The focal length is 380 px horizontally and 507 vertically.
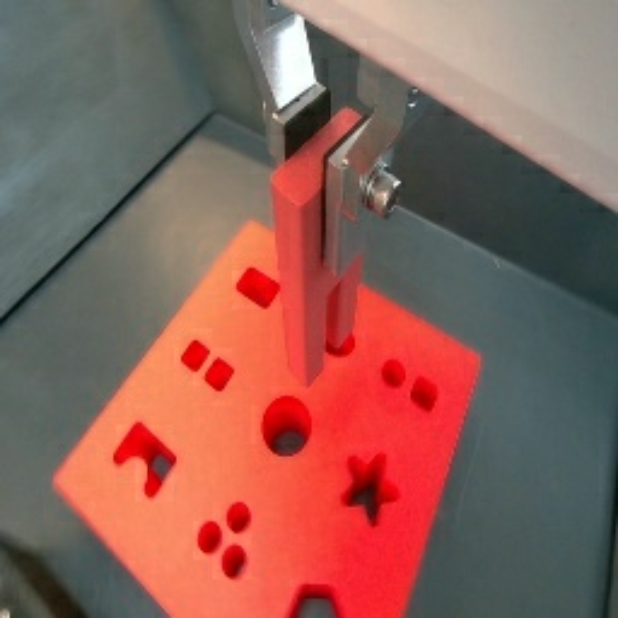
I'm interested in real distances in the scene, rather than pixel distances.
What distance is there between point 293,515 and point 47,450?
0.23 meters

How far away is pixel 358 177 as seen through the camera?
11.3 cm

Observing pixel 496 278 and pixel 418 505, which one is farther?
pixel 496 278

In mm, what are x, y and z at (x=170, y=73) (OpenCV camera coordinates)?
(-176, -235, 498)

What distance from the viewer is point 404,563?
9.16 inches

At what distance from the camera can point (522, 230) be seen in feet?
1.27

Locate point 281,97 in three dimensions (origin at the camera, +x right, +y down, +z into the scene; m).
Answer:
(-0.007, -0.051, 0.121)

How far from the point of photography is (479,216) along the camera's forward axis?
1.328ft

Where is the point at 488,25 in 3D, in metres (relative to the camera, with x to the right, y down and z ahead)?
(0.032, -0.036, 0.063)

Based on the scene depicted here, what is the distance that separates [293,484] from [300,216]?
0.18 m

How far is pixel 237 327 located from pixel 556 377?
11.49 inches

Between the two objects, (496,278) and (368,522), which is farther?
(496,278)

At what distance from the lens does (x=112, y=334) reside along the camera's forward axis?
37.3cm

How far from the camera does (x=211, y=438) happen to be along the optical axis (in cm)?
27.2

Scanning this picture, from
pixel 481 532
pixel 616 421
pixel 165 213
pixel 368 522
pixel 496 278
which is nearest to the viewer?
pixel 368 522

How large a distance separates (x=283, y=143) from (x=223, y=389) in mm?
213

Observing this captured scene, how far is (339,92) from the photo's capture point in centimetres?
43.4

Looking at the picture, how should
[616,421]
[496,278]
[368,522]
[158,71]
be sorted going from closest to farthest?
1. [368,522]
2. [616,421]
3. [496,278]
4. [158,71]

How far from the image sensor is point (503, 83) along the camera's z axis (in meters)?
0.07

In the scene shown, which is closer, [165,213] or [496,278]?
[496,278]

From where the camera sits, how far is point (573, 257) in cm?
37.1

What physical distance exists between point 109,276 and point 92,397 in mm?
110

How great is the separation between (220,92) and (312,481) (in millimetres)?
422
